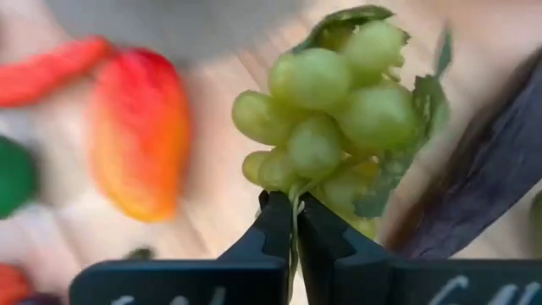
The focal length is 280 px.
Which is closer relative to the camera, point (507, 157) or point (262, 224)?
point (262, 224)

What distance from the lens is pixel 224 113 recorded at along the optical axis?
208mm

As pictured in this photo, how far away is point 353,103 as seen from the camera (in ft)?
0.326

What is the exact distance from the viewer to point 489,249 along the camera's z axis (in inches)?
6.03

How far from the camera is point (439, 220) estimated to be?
0.463 ft

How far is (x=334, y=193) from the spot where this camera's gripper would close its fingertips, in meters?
0.016

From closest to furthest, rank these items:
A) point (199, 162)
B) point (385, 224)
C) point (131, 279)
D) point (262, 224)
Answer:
1. point (131, 279)
2. point (262, 224)
3. point (385, 224)
4. point (199, 162)

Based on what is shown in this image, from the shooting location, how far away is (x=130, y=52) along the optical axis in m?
0.183

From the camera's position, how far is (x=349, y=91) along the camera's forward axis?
100mm

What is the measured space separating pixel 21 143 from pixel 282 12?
311mm

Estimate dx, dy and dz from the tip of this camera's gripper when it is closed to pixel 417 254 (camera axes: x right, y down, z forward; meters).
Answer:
(0.069, 0.035, 0.036)

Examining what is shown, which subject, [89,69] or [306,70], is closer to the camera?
[306,70]

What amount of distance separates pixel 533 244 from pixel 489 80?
0.092 metres

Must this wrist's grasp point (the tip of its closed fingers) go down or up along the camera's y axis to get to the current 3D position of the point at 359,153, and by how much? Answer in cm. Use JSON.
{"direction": "up", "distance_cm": 1.9}

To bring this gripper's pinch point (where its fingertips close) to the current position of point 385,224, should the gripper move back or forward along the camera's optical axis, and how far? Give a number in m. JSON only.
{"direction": "forward", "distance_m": 0.062}

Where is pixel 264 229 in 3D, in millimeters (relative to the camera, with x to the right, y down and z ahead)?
(-1, 19, 72)

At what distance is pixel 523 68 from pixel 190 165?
8.64 inches

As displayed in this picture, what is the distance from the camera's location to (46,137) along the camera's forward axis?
0.925 ft

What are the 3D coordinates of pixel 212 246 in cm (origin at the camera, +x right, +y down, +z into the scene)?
(-4.4, 7.2, 21.7)

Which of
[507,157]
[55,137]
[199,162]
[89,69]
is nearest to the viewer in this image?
[507,157]

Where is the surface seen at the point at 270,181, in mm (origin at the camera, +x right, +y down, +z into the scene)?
(1, 10, 105)

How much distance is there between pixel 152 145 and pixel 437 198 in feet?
0.553

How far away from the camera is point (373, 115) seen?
0.097 m

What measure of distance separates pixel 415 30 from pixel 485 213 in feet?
0.355

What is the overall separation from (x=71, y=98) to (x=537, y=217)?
36.7cm

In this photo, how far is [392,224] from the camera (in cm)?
17.0
